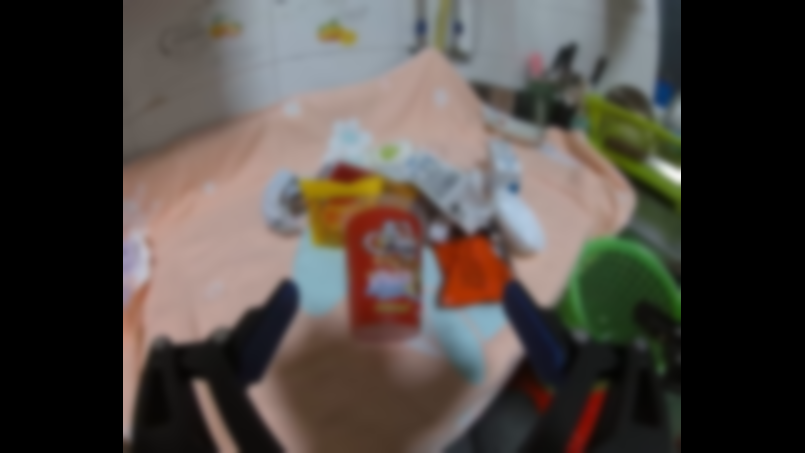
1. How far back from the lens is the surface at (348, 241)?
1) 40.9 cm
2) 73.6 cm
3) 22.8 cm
3
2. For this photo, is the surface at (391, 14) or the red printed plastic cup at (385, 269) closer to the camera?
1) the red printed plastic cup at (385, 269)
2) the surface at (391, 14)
1
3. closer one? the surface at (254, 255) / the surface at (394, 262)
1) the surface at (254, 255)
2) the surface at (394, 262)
2
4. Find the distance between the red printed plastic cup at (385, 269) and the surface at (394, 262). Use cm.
1.0 cm
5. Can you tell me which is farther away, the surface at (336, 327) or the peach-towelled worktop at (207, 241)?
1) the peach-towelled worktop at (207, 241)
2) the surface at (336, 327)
1
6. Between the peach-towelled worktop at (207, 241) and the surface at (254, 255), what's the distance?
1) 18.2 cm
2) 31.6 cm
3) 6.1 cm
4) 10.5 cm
4
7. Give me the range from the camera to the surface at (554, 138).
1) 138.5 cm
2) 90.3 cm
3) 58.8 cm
3
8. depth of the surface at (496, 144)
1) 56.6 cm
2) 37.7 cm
2
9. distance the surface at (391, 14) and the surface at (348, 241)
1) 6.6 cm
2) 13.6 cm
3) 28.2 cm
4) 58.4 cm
4
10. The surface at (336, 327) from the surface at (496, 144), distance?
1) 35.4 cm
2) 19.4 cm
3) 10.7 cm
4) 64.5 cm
1
